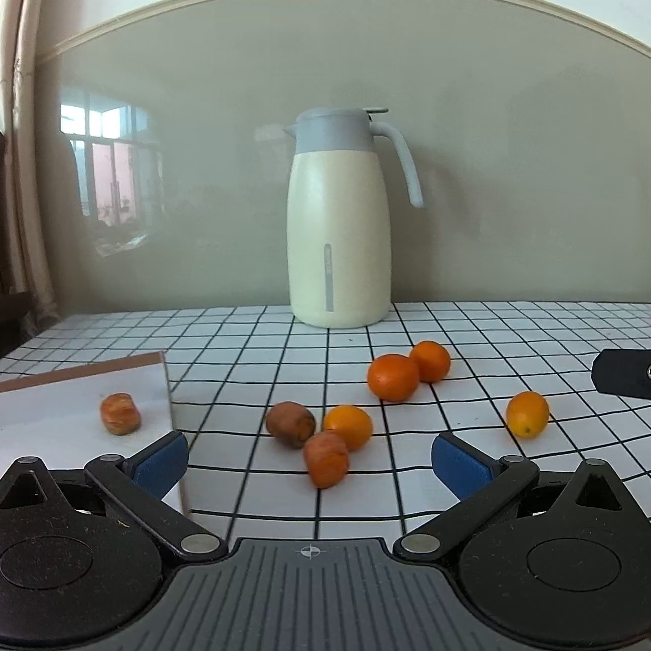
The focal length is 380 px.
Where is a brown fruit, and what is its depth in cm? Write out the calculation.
Location: (291, 424)
Endpoints: (276, 440), (304, 406)
Apparent size = √((304 − 276)² + (440 − 406)²) = 44 px
Real size ≈ 3.0 cm
Depth = focal length × real size ÷ apparent size = 380 × 3.0 ÷ 44 = 25.9 cm
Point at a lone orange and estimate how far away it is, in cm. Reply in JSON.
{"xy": [527, 414], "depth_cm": 22.7}
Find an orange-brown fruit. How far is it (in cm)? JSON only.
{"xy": [326, 458], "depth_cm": 20.7}
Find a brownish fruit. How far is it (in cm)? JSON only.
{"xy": [120, 413], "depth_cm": 25.7}
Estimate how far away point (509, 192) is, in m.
0.500
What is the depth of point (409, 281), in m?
0.563
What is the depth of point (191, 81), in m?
0.467
